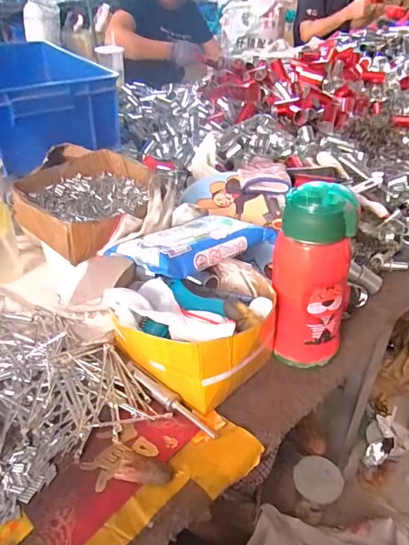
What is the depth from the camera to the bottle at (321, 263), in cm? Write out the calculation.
Edge pixels: (323, 181), (298, 367)
Physical size across the view ≈ 20.2 cm
Size in pixels = √((323 - 298)² + (367 - 181)²) = 188 px
Focal length ≈ 410 px
Depth = focal length · physical size / size in pixels = 410 · 20.2 / 188 = 44.1 cm
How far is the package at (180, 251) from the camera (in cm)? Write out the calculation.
Edge pixels: (105, 254), (277, 235)
Physical size across the view ≈ 20.9 cm
Size in pixels = √((277 - 105)² + (254 - 235)²) = 173 px
Depth = focal length · physical size / size in pixels = 410 · 20.9 / 173 = 49.5 cm
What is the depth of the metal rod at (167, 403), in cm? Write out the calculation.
Edge pixels: (128, 368), (216, 433)
Physical size across the view ≈ 11.6 cm
Size in pixels = √((216 - 128)² + (433 - 368)²) = 109 px
Depth = focal length · physical size / size in pixels = 410 · 11.6 / 109 = 43.6 cm
